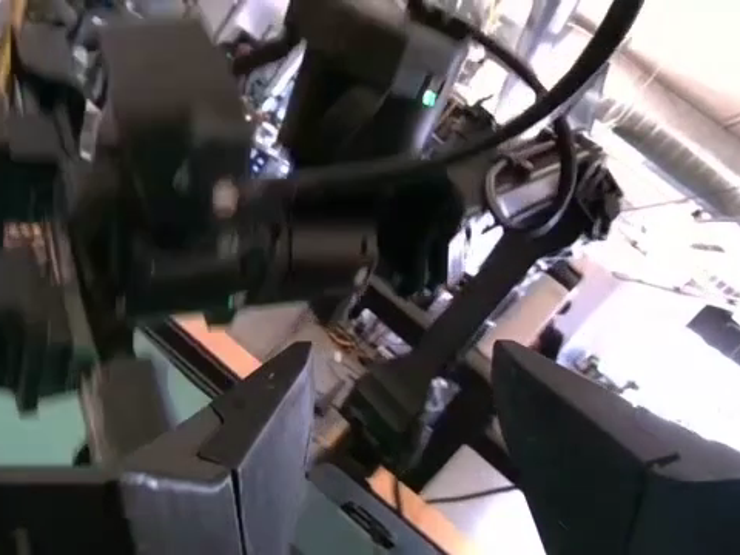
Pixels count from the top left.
Given 800 centimetres, is the spot at pixel (652, 74) nearer the camera than that? Write 1 for yes and 0 for no.
=> 1
From this vantage point, how far off is the spot at pixel (201, 245)? Answer in a sentence.
=> It's 15.2 centimetres away.
Calculate the distance from the spot at pixel (201, 245) to the spot at pixel (652, 74). Tell me briefly.
=> Just about 436.2 centimetres.
Estimate depth: the spot at pixel (637, 444). Tell me briefly.
=> 6.3 centimetres, roughly.
How much more distant from the viewpoint is the spot at pixel (643, 272) than the spot at pixel (85, 242)? Answer in a sentence.
=> The spot at pixel (643, 272) is farther by 437.0 centimetres.
distance from the spot at pixel (119, 119) to the spot at pixel (148, 141)? Tell me briefly.
=> Somewhere around 0.8 centimetres.
Estimate the camera's range to the spot at pixel (148, 141). Tell me briefly.
=> Roughly 11.9 centimetres.
